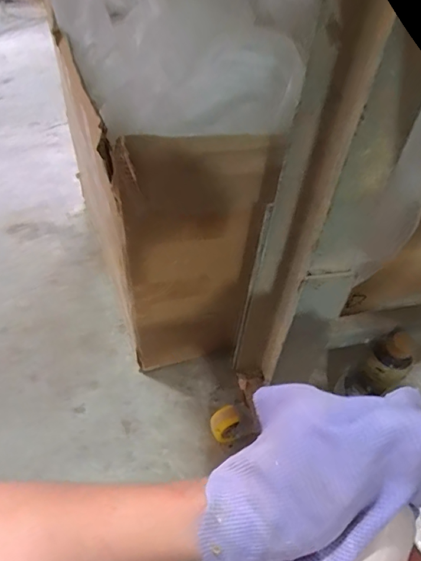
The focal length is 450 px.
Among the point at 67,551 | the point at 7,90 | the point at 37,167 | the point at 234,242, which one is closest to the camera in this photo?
the point at 67,551

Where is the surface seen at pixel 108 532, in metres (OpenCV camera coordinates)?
(-0.055, 0.136, 0.238)

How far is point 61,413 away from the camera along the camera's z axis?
718mm

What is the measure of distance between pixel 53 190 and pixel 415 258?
0.890 m

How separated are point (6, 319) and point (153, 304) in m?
0.347

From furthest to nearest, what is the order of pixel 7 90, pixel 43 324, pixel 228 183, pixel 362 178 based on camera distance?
pixel 7 90 > pixel 43 324 > pixel 228 183 > pixel 362 178

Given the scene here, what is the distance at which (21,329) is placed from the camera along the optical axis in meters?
0.835

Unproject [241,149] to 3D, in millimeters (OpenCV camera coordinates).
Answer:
(33, -138, 482)

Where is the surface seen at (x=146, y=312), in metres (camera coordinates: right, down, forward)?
(-0.095, 0.048, 0.667)

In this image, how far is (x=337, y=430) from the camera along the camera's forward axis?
211 mm

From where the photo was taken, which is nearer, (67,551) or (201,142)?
(67,551)

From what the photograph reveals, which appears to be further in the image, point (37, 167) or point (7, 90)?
point (7, 90)

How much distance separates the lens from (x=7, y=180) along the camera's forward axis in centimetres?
116.0

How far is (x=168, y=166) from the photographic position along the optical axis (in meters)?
0.457

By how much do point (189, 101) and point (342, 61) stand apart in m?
0.205

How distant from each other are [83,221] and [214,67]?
2.046 feet

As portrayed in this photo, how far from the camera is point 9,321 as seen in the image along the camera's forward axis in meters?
0.840

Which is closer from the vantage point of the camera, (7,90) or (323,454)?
(323,454)

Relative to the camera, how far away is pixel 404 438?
7.80 inches

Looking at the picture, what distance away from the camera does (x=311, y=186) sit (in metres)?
0.433

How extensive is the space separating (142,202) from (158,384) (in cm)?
37.0

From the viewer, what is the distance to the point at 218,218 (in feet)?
1.797

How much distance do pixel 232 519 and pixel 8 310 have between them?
0.740 m
